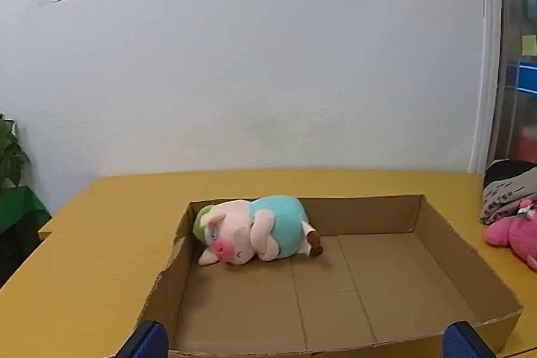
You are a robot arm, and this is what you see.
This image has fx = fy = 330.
Determine whether the pig plush located at (267, 227) is wider than 40 mm.
(a) Yes
(b) No
(a)
how far apart the cardboard box located at (359, 312) and the pig plush located at (267, 227)
(a) 90 mm
(b) 61 mm
(c) 133 mm
(d) 196 mm
(d)
How long is the pig plush located at (267, 227)?
(a) 109 mm
(b) 61 mm
(c) 196 mm
(c)
If I'm looking through this camera, how far away is the cardboard box located at (359, 312)?
(a) 959 mm
(b) 468 mm
(c) 229 mm
(b)
